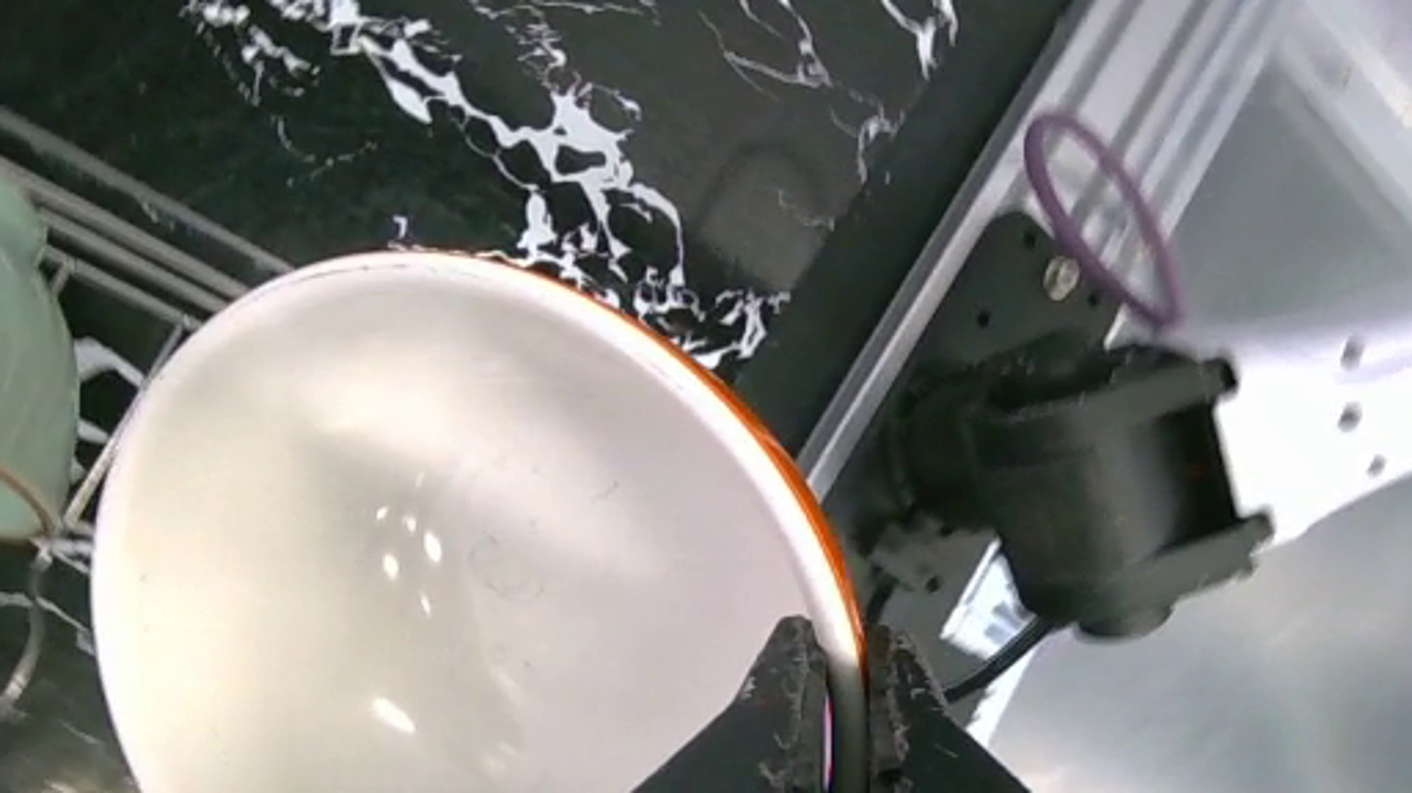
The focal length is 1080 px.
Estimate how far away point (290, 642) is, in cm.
16.7
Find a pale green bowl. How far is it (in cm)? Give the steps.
Position in the image: (31, 364)
Opposite edges: (31, 207), (31, 535)
Apparent size = 535 - 207 = 328 px
Real size ≈ 7.3 cm
Distance from the camera = focal length * real size / apparent size = 1080 * 7.3 / 328 = 24.0 cm
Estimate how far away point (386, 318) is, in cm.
14.3
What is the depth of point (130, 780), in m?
0.319
